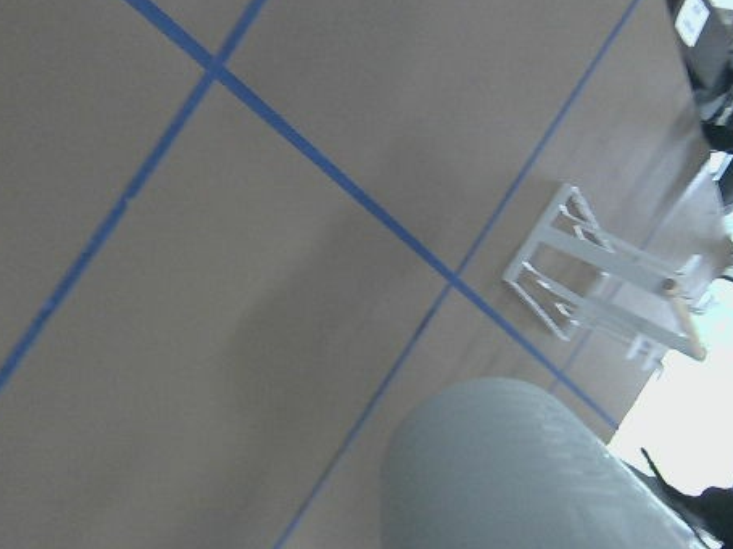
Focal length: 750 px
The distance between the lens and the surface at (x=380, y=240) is 68 cm.
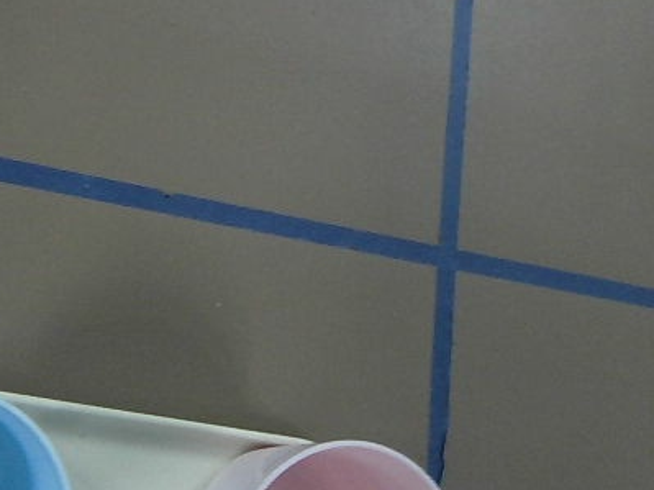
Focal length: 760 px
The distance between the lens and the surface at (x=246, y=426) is 31 cm.
